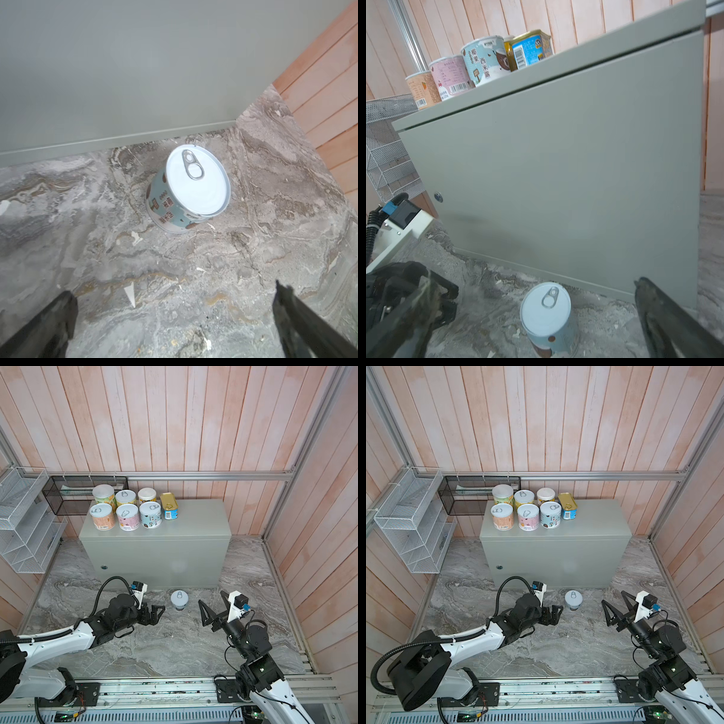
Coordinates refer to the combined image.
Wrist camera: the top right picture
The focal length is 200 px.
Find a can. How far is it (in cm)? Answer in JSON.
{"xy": [546, 313], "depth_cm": 27.9}
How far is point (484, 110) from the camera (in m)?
0.297
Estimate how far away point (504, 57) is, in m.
0.329
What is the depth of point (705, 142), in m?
0.497
